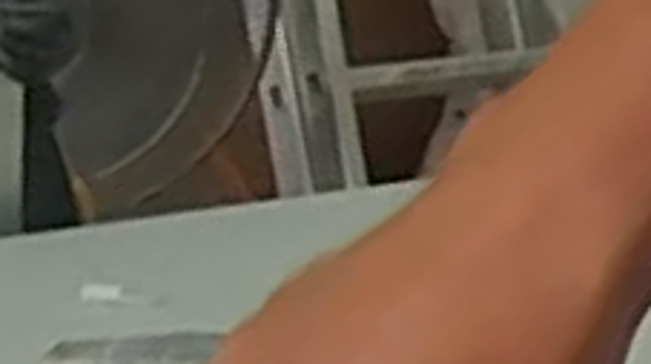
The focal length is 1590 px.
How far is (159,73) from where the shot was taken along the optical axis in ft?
4.268

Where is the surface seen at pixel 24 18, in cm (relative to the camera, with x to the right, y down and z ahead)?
(-23.2, -12.6, 122.5)

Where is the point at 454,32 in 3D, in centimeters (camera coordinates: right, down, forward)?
(18.3, -21.2, 230.6)

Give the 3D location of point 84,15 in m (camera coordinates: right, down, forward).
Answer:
(-0.189, -0.130, 1.247)

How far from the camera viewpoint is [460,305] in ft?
1.081

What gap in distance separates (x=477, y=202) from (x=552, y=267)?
0.80 inches

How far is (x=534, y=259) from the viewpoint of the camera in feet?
1.076

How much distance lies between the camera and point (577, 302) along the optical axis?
1.080 ft

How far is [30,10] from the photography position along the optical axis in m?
1.221

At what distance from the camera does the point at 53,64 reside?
1249 millimetres

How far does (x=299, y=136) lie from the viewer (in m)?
1.684

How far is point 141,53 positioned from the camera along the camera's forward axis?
1.285 metres

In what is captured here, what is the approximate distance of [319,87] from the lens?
5.409 feet
